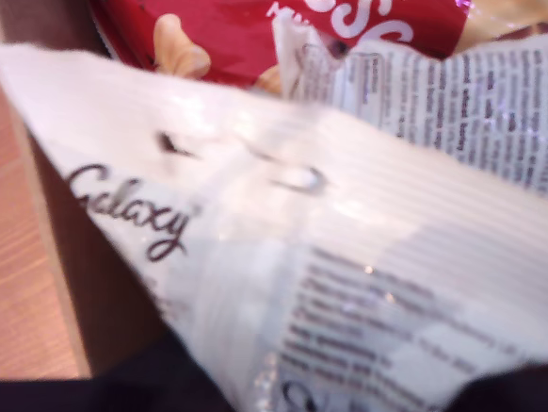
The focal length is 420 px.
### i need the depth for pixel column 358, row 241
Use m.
Around 0.074 m.

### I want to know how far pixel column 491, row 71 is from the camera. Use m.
Around 0.105 m.

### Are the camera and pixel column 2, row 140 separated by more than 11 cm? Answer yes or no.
Yes.

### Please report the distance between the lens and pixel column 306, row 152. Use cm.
Around 8.0 cm.

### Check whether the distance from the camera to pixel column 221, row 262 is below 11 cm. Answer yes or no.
Yes.

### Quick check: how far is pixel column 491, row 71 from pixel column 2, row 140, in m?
Around 0.210 m.

